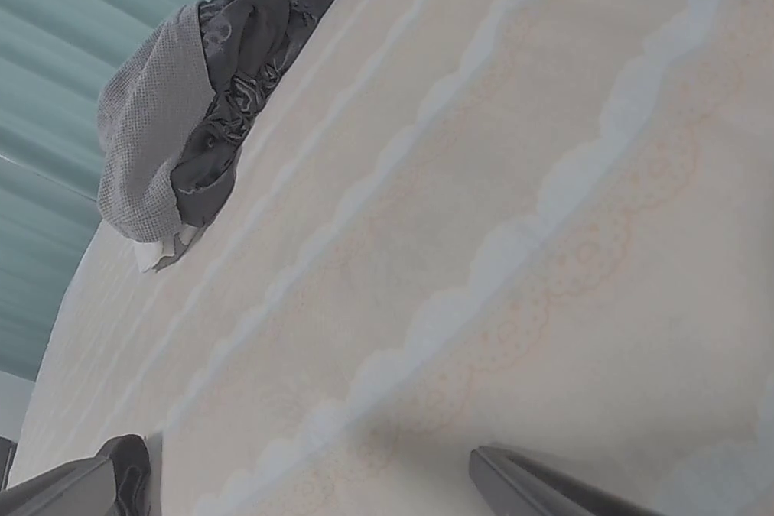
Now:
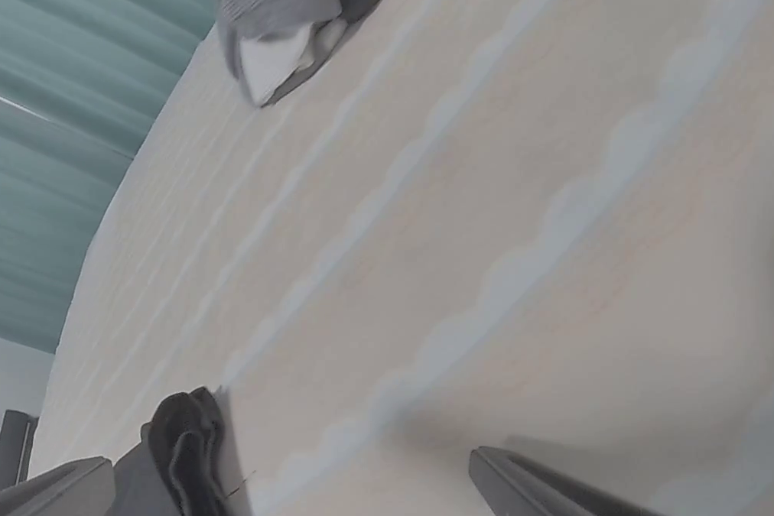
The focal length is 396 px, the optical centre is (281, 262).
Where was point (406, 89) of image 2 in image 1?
[193, 342]
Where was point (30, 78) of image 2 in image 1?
[11, 128]
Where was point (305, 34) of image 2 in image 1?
[162, 240]
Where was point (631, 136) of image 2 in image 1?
[236, 487]
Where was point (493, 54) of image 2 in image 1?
[224, 355]
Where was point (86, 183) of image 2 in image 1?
[66, 227]
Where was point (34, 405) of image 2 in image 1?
[14, 432]
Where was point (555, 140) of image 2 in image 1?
[216, 459]
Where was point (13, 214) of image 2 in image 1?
out of view
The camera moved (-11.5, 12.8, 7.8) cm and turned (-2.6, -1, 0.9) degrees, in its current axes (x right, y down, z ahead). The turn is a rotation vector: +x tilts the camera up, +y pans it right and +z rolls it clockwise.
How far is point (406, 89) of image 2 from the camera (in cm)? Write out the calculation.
In image 1: (193, 342)
Lens distortion: too large to triangulate
Depth ≈ 18.3 cm
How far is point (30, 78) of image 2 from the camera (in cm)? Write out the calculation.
In image 1: (11, 128)
Lens distortion: too large to triangulate
Depth ≈ 132.5 cm
